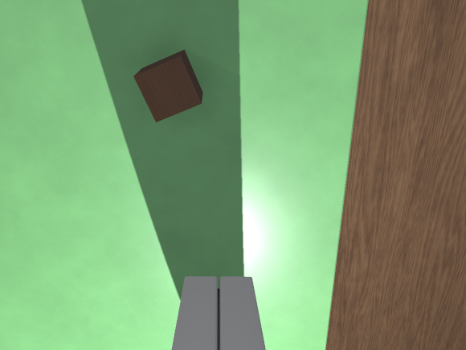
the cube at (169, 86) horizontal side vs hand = Left
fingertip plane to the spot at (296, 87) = 31.6 centimeters
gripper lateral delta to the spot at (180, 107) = 3.5 centimeters to the left
